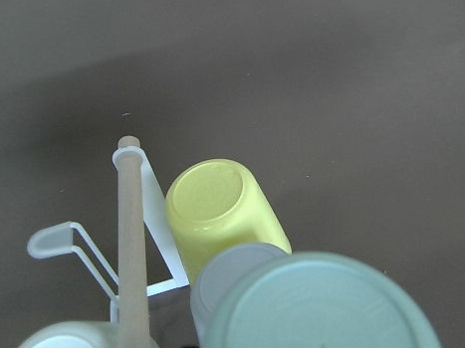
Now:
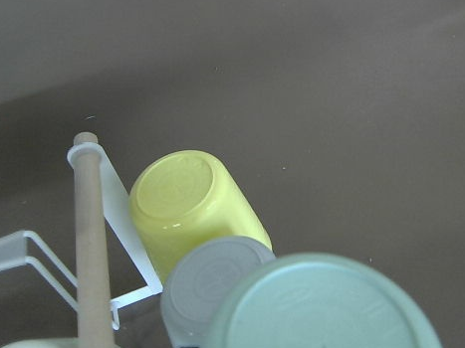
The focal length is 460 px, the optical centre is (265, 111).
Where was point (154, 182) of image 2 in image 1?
[189, 186]
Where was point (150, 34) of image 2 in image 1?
[187, 36]
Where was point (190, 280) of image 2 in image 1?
[218, 280]
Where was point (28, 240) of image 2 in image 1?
[74, 230]
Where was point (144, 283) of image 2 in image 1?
[170, 276]
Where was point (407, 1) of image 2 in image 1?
[439, 19]
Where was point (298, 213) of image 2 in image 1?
[318, 221]
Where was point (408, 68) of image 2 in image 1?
[435, 86]
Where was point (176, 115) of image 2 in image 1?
[207, 118]
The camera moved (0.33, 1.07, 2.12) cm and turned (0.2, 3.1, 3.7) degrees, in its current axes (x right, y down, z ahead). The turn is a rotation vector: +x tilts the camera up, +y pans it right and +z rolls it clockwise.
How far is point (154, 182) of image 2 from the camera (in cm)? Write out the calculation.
In image 1: (189, 186)
Lens distortion: small
Without the rotation = (189, 186) rotated by (-0.2, -3.1, -3.7) degrees = (168, 194)
Shift in x = 168 - 154 = 14 px
Pixels from centre = 168 - 265 = -97 px
Depth = (focal length * move right - pixels from centre * move ahead) / shift = (460 * 0.33 - (-97) * 2.12) / 14 = (151.8 - (-205.64)) / 14 = 357.44 / 14 = 25.5 cm
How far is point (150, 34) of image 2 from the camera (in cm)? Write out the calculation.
In image 1: (187, 36)
Lens distortion: small
Without the rotation = (187, 36) rotated by (-0.2, -3.1, -3.7) degrees = (157, 43)
Shift in y = 43 - 34 = 9 px, too small to triangulate
Depth: about 67.8 cm
